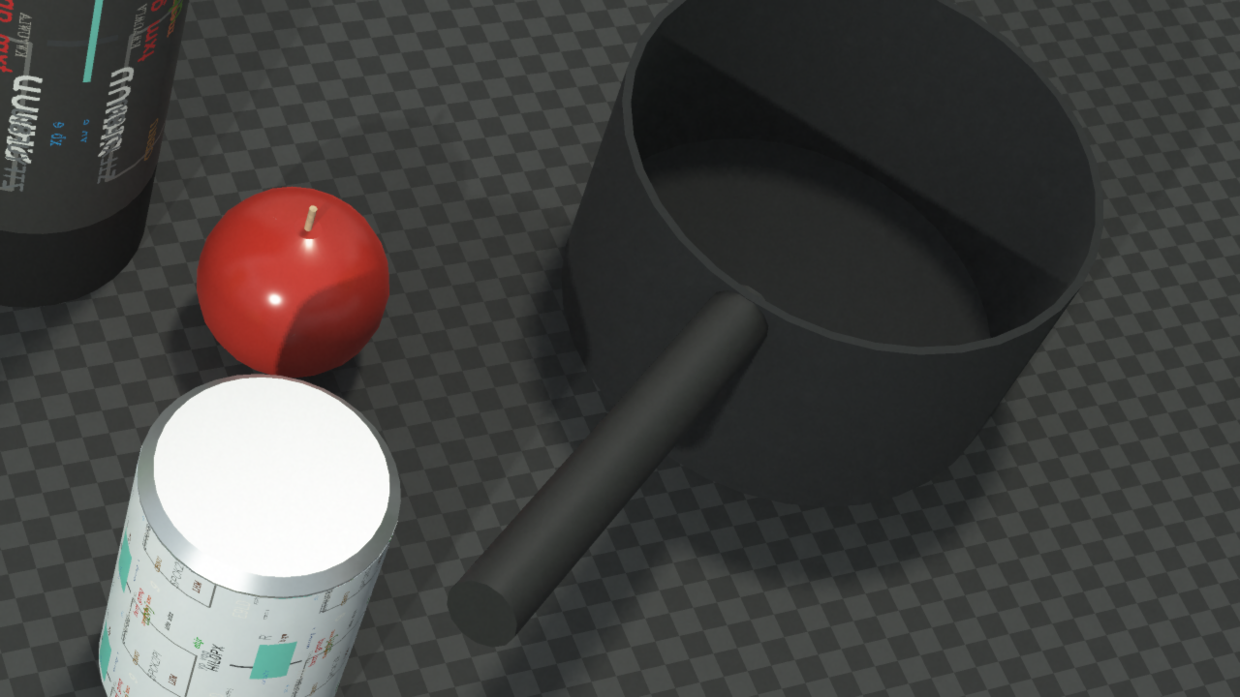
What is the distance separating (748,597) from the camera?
905 millimetres

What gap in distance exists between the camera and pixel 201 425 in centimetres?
75.7

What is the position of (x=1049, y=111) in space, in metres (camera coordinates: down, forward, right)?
(-0.083, 0.951, 0.151)

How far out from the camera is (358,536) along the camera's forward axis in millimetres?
749

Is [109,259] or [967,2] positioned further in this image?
[967,2]

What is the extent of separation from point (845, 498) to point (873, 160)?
0.153 meters

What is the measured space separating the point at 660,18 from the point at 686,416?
16.9cm

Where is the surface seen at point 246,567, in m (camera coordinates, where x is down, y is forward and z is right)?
(0.059, 0.734, -0.101)

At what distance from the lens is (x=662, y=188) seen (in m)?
0.998

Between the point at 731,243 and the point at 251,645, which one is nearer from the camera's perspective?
the point at 251,645

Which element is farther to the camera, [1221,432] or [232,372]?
[1221,432]

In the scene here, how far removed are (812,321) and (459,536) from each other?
0.167m

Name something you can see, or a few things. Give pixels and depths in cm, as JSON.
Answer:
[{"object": "can", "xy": [248, 544], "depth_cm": 73.8}]

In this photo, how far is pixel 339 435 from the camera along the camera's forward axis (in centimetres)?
76.7

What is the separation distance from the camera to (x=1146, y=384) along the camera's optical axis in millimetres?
1008

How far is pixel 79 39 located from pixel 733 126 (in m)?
0.297

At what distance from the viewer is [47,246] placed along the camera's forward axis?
0.875 metres

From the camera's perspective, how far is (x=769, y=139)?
102.5 cm
